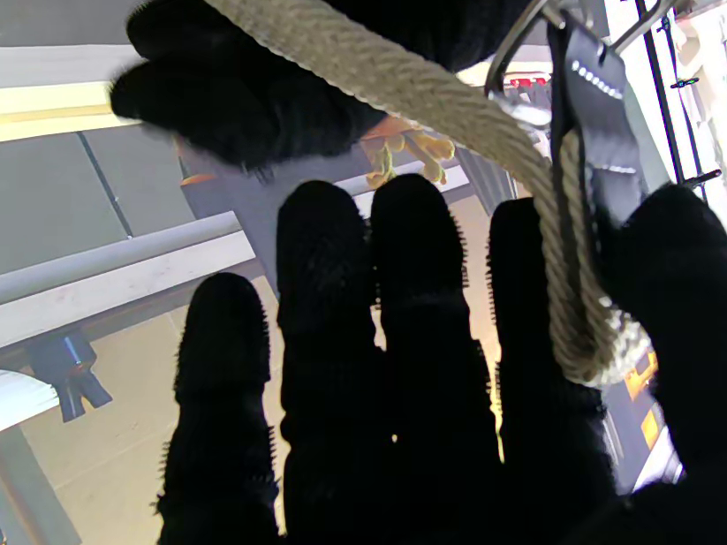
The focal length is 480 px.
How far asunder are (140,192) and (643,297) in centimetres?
40.4

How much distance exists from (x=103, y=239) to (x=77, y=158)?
0.063 metres

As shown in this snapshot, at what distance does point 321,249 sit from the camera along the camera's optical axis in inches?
4.01

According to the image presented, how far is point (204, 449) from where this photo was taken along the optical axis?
0.351ft

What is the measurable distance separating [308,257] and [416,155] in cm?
50.9

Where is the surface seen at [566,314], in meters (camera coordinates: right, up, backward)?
(0.040, -0.008, -0.090)

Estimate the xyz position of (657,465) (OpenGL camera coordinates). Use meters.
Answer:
(0.526, -0.347, -0.785)

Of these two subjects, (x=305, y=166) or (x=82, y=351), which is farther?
(x=305, y=166)

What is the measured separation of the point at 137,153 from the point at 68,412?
0.652 feet

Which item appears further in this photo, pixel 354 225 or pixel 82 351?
pixel 82 351

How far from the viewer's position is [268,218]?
1.509ft

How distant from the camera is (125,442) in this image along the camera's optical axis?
36.0 centimetres

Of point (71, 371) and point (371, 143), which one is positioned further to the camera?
point (371, 143)

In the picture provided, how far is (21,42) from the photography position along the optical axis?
15.37 inches

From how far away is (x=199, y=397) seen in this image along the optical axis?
112 mm

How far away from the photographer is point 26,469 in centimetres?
33.0

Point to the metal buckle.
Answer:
(527, 27)

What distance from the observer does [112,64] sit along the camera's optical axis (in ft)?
1.382
